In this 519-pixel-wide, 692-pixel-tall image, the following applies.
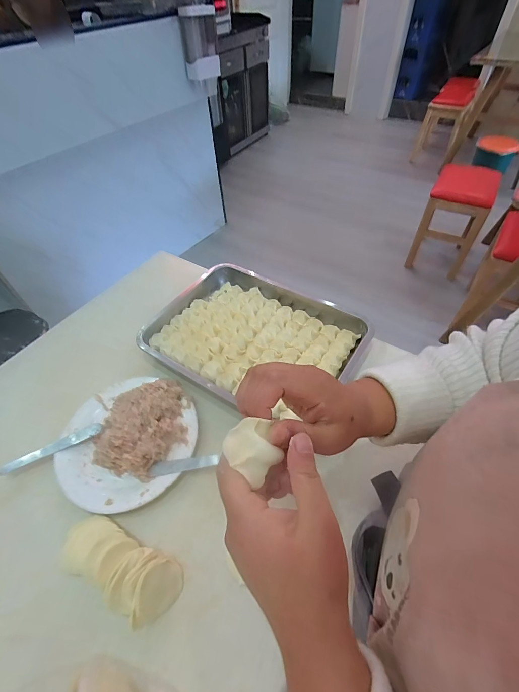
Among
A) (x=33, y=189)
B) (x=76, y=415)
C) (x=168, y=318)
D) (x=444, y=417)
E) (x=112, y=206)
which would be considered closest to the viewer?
(x=444, y=417)

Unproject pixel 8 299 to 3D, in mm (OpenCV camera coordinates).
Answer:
(-1478, -272, 1848)

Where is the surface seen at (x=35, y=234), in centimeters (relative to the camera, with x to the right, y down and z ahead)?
(-100.7, -50.1, 140.6)

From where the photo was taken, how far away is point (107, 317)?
711mm

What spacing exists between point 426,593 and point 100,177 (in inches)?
71.82

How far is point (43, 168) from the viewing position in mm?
1324

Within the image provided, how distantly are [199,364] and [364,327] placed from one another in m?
0.332

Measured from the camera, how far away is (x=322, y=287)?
1.675m

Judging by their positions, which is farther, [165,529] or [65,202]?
[65,202]

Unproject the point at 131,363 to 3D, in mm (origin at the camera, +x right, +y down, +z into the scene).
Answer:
(-261, 37, 640)

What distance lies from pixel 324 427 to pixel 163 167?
1.887 meters

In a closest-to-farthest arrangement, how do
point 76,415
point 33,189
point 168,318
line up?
1. point 76,415
2. point 168,318
3. point 33,189

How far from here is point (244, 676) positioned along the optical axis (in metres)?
0.354

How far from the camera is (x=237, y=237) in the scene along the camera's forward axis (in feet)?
7.357

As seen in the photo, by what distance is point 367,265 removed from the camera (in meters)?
1.789

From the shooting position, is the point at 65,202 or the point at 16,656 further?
the point at 65,202

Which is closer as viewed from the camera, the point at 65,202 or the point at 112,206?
the point at 65,202

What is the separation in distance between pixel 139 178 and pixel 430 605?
193.0 centimetres

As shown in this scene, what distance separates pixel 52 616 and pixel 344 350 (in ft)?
1.897

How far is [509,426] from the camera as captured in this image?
0.660ft

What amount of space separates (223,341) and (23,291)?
133.7 centimetres

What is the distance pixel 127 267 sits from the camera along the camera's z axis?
1.797 meters

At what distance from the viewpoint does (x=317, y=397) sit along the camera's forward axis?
0.764 feet
